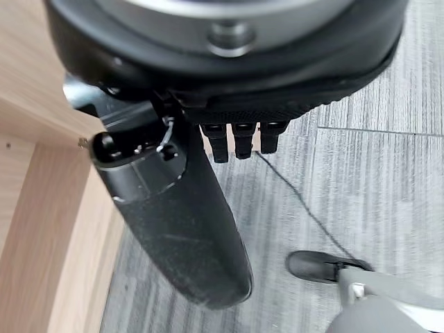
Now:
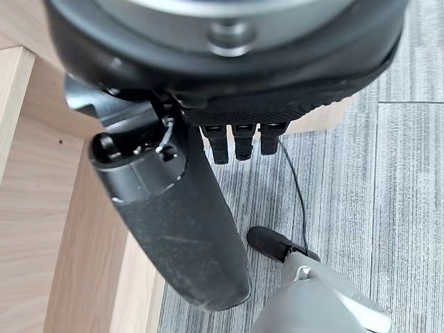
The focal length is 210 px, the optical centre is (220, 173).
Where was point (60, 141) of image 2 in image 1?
[8, 145]
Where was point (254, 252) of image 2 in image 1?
hidden
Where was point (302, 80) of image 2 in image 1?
on the gripper
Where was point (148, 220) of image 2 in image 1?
on the gripper
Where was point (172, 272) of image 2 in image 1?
on the gripper
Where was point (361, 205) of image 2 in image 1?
[296, 224]
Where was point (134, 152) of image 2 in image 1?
on the gripper
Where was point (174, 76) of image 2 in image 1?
on the gripper
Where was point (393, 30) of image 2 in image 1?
on the gripper
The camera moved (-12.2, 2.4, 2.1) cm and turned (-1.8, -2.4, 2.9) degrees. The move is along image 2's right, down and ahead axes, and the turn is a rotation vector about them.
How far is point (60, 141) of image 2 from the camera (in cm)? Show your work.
Same point in image 1: (8, 145)
Lens distortion: small
With the camera's turn undone = (8, 145) rotated by (1.8, 2.4, -2.9) degrees = (23, 150)
Disparity in x = 23 - 60 = -37 px
Pixels from centre = 23 - 220 = -197 px
Depth = (focal length · move right - pixels from centre · move ahead) / disparity = (210 · (-12.2) - (-197) · 2.1) / (-37) = (-2562 - (-413.7)) / (-37) = -2148.3 / (-37) = 58.1 cm
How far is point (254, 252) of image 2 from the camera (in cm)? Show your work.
Same point in image 1: hidden, so can't triangulate
Depth by eye ≈ 56.4 cm
